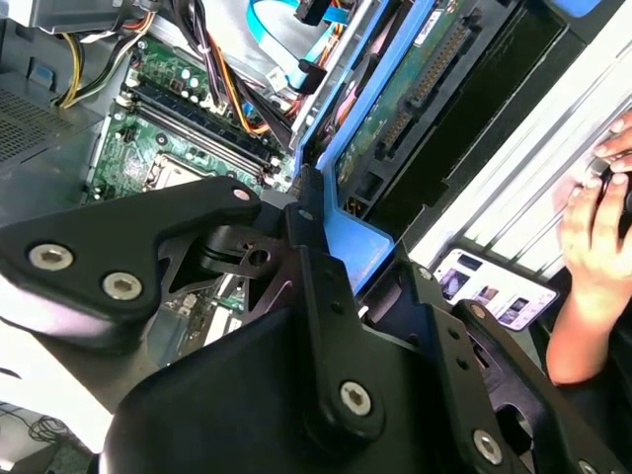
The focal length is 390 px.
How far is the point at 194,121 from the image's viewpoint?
343mm

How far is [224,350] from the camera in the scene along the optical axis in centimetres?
7.1

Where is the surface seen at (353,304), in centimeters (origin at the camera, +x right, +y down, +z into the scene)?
(0.9, 1.6, 8.8)

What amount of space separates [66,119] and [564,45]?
37.9cm

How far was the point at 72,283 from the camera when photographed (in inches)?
2.50

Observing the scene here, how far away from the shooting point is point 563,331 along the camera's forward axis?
20.03 inches

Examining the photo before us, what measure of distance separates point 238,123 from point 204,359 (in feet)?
1.046

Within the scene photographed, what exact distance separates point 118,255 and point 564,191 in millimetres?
462

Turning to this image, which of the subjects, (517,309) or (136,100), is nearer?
(136,100)

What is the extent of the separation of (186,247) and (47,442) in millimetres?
2406

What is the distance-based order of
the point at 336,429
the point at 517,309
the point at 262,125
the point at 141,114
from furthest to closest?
the point at 517,309 > the point at 141,114 > the point at 262,125 > the point at 336,429

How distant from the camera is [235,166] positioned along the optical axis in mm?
390

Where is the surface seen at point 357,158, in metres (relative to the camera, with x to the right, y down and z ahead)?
(0.016, -0.028, 0.144)

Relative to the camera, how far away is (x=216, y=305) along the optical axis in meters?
0.483

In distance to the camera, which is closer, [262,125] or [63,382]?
[63,382]

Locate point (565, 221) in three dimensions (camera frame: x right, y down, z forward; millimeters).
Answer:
(270, -13, 418)

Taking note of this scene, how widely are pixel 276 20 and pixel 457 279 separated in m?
0.338

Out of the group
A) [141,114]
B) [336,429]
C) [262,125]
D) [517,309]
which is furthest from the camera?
[517,309]

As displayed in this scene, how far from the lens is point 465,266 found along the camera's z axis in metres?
0.452

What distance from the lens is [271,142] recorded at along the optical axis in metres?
0.379

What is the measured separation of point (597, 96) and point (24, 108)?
1.698ft

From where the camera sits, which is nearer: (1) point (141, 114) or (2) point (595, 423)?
(1) point (141, 114)

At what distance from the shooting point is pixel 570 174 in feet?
1.334
